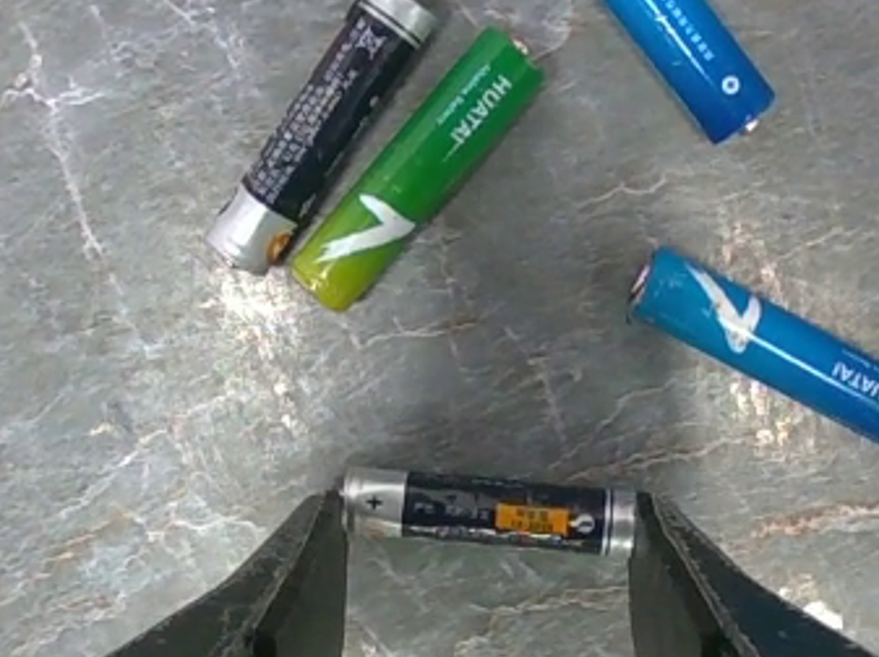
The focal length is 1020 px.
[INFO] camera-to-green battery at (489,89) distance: 5 inches.
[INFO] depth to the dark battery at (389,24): 5 inches.
